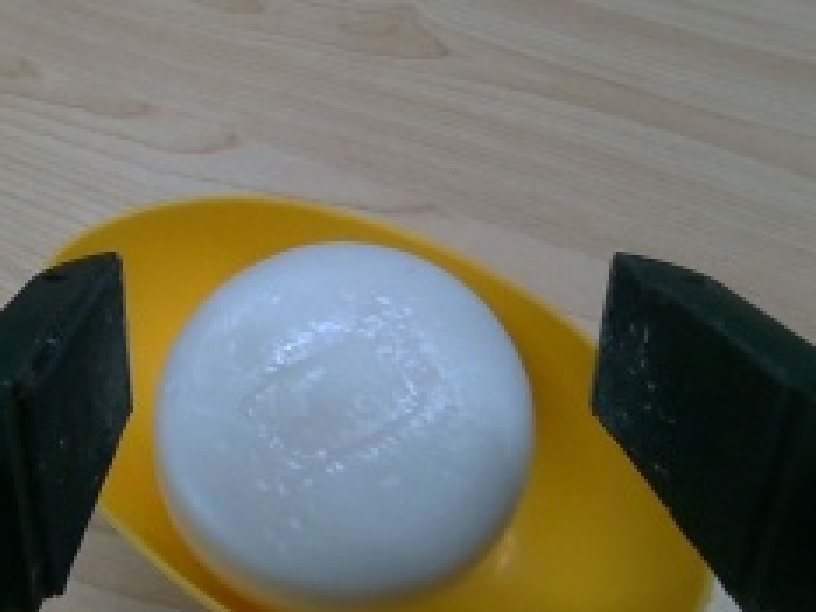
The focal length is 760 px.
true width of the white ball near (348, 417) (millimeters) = 62
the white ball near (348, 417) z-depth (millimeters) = 124
